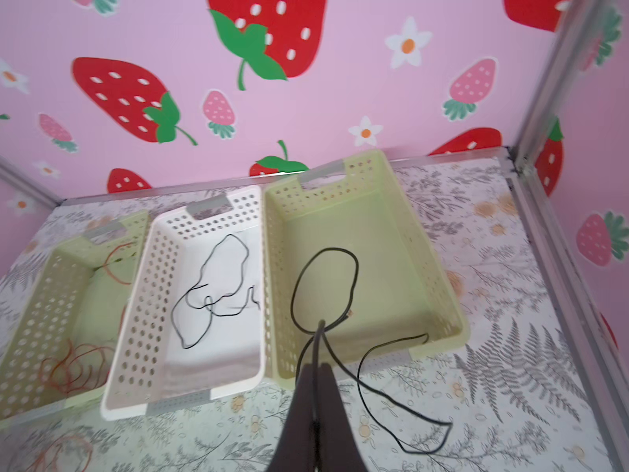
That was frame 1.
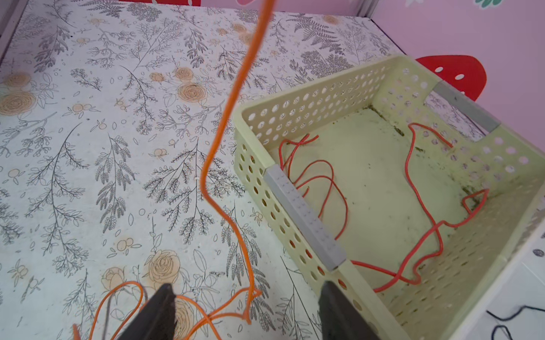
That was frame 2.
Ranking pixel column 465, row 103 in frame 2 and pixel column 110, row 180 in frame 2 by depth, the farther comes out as pixel column 465, row 103 in frame 2.
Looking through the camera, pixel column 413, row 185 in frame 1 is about 19 inches away.
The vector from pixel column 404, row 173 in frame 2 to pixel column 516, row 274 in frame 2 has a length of 6 inches.
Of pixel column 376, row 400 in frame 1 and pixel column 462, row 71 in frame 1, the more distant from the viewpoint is pixel column 462, row 71 in frame 1.
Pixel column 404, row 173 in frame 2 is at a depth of 14 inches.
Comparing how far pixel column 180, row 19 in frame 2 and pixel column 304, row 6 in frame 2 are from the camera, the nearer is pixel column 180, row 19 in frame 2.
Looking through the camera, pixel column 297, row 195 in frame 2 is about 7 inches away.
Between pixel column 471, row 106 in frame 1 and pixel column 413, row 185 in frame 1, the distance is 6 inches.
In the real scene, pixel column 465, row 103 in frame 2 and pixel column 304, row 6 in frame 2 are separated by 18 inches, point to point.
